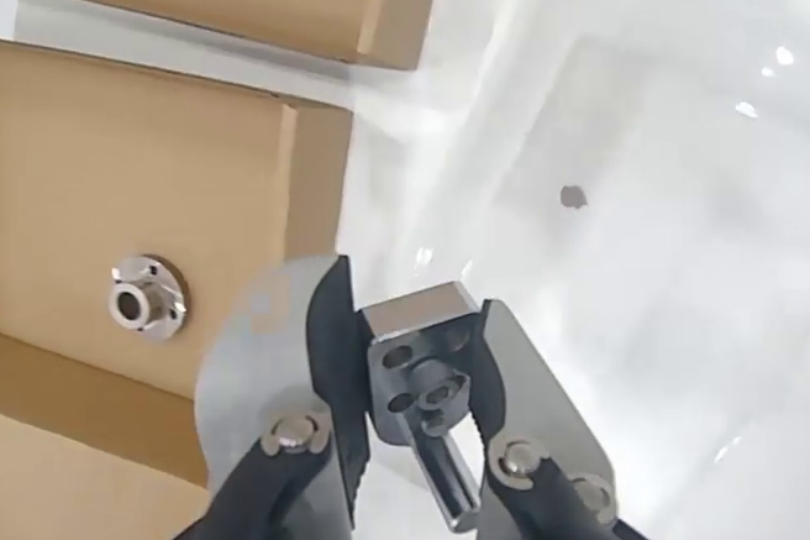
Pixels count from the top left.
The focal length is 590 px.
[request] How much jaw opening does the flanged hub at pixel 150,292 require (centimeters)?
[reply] 4.9
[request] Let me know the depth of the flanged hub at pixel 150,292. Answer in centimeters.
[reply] 35.4
